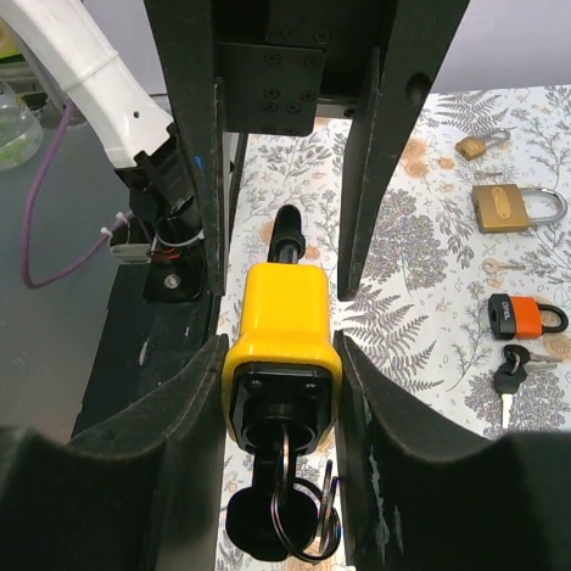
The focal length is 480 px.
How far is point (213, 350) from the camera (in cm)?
12.8
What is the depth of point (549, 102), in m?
0.66
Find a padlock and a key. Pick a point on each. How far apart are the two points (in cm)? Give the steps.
Padlock: pixel (500, 208), depth ≈ 54.4 cm
Key: pixel (492, 266), depth ≈ 52.2 cm
Offset in the image plane ≈ 6.9 cm
Depth offset = 54.4 - 52.2 = 2.2 cm
Distance = √(offset in the image plane² + depth offset²) = √(6.9² + 2.2²) = 7.2 cm
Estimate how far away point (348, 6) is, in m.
0.15
